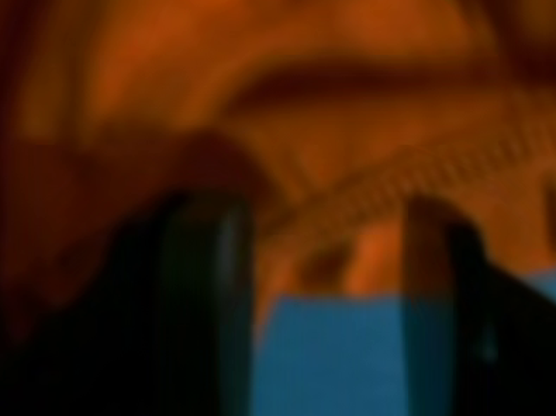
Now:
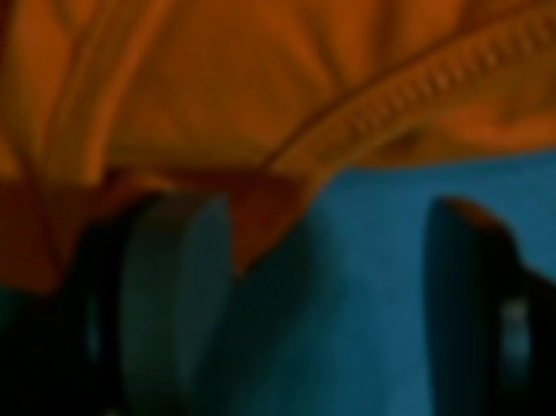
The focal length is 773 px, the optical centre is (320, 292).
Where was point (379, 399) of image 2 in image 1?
out of view
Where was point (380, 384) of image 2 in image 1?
out of view
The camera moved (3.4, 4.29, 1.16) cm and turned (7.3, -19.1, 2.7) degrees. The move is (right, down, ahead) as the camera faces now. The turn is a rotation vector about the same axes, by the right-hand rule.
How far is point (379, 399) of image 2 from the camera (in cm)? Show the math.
In image 1: out of view, so can't triangulate
Estimated depth ≈ 14.1 cm
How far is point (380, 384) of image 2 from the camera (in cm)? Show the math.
In image 1: out of view, so can't triangulate
Estimated depth ≈ 14.1 cm
